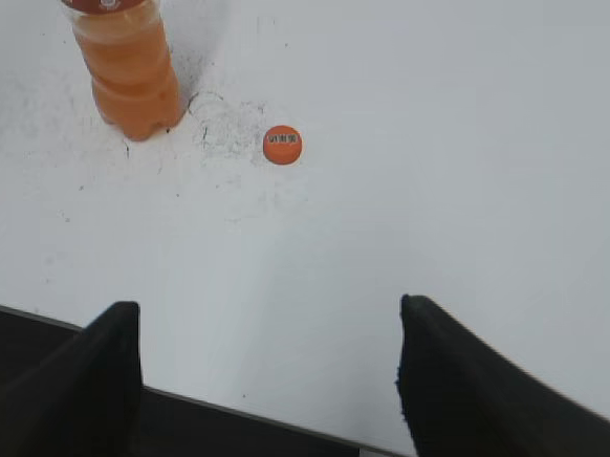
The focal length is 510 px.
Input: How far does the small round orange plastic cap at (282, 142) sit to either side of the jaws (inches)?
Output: Right: 0.5 in
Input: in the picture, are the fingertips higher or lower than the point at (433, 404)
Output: Higher
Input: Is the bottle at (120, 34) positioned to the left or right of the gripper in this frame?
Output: Left
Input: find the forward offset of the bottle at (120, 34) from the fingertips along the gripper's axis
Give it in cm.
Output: Around 22.4 cm
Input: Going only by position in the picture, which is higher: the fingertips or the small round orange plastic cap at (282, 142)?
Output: The small round orange plastic cap at (282, 142)
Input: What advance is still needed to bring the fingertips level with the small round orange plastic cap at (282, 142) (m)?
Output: Around 0.266 m
